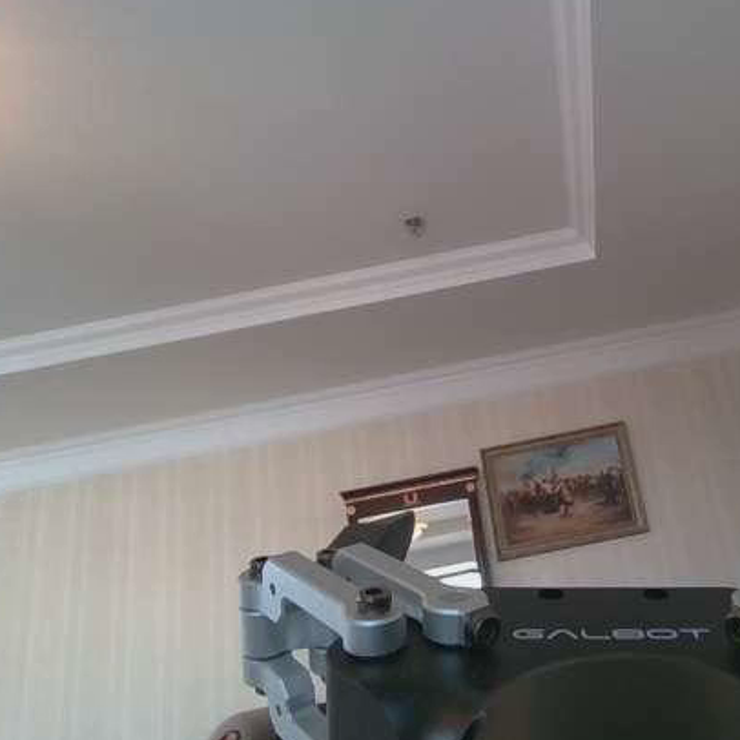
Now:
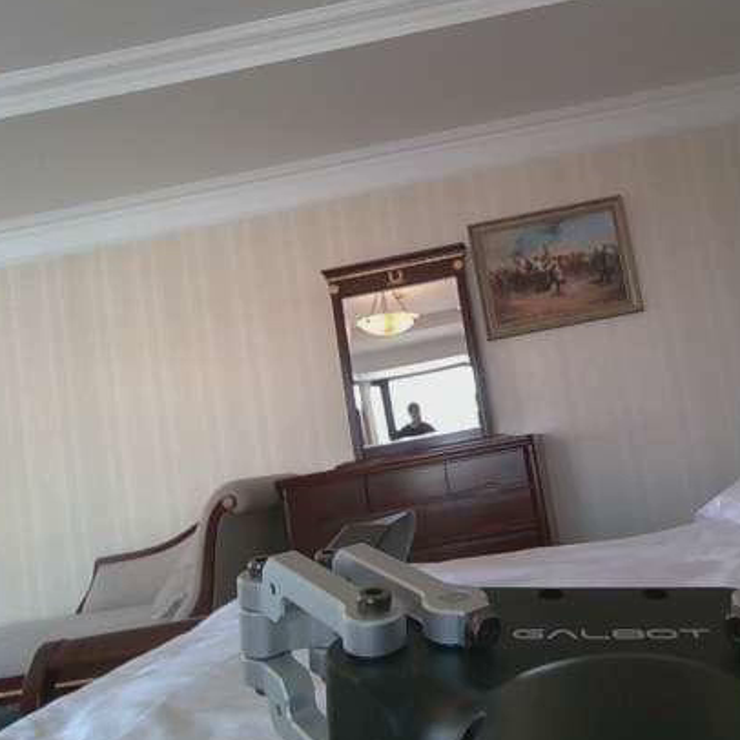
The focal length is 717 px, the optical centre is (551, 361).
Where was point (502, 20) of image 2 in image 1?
[515, 278]
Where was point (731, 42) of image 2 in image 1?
[718, 289]
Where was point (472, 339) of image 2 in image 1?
[483, 560]
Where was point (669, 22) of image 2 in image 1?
[662, 276]
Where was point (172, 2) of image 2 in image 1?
[233, 269]
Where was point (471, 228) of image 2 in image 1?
[483, 452]
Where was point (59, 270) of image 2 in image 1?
[90, 490]
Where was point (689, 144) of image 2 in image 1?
[685, 374]
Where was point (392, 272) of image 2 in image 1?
[408, 494]
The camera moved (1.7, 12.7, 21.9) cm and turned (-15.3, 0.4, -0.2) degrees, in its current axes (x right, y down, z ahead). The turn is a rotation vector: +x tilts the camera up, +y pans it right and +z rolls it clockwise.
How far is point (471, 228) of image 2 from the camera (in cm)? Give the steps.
In image 1: (483, 452)
Lens distortion: small
With the camera's turn undone = (483, 452) rotated by (15.3, -0.4, 0.2) degrees = (478, 259)
Shift in y = 259 - 228 = 31 px
Pixels from centre = 259 - 361 = -102 px
Depth = (focal length · move down - pixels from centre · move ahead) / shift = (717 · 12.7 - (-102) · 21.9) / 31 = (9105.9 - (-2233.8)) / 31 = 11339.7 / 31 = 365.8 cm
